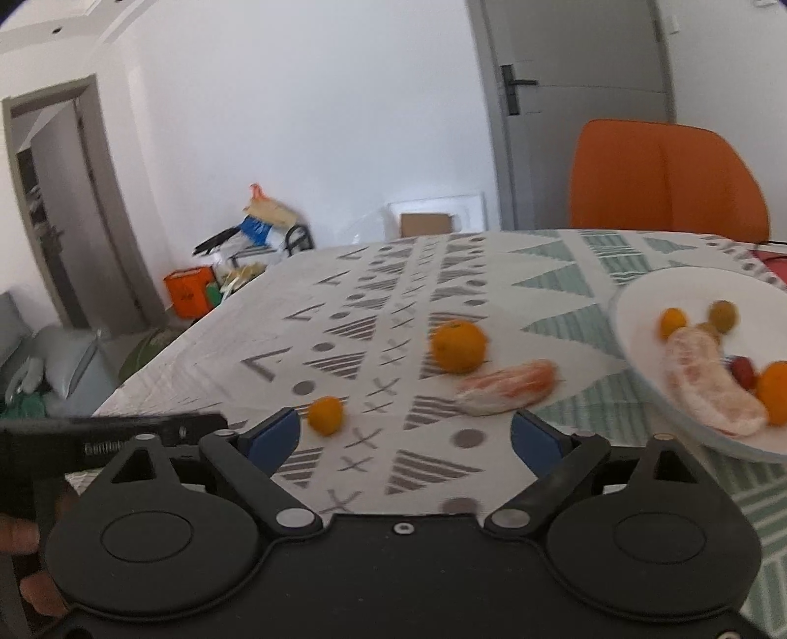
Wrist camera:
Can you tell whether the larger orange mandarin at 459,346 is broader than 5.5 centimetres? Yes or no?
no
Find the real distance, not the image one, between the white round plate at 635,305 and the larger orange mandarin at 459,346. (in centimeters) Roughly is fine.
approx. 13 centimetres
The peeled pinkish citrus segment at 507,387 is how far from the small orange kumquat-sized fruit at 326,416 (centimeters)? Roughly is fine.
approx. 11 centimetres
